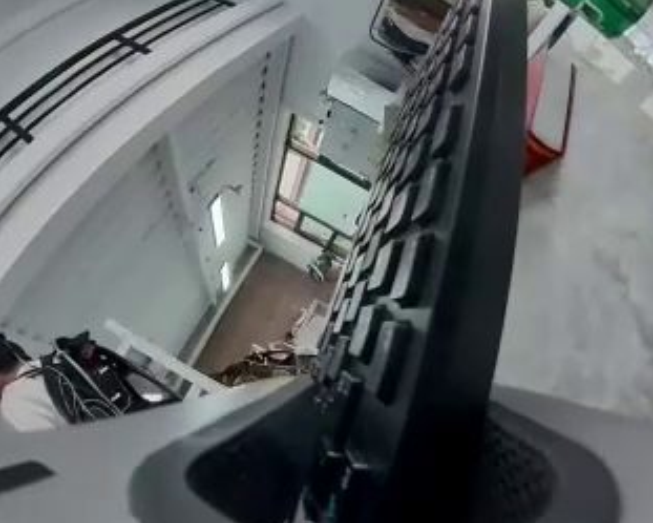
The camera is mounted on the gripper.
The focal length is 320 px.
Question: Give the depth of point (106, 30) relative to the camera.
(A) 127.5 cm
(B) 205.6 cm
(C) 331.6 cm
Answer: (B) 205.6 cm

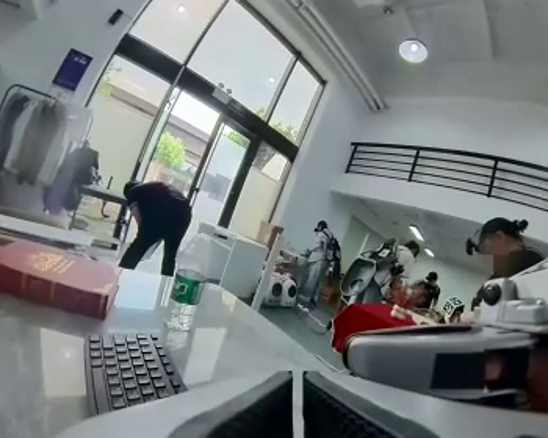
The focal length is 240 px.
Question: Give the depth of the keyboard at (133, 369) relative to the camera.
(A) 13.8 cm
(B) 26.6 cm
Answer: (B) 26.6 cm

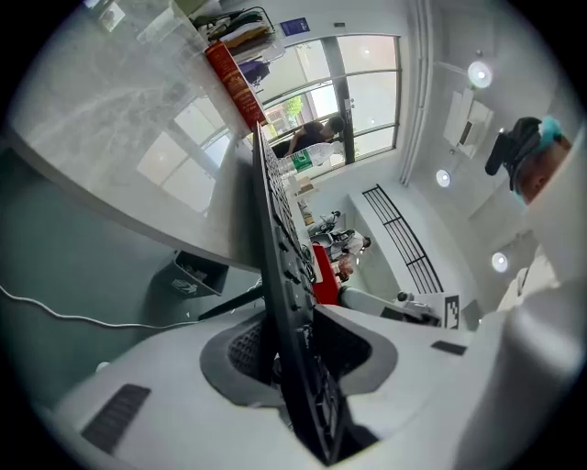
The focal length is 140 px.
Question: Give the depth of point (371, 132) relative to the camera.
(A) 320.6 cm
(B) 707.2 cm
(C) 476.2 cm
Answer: (A) 320.6 cm

